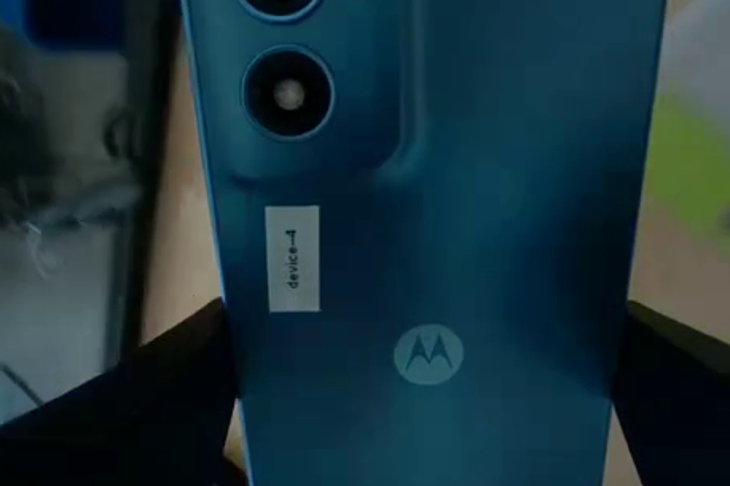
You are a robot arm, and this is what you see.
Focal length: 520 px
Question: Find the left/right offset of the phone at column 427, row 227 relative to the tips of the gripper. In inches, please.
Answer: right 0.1 inches

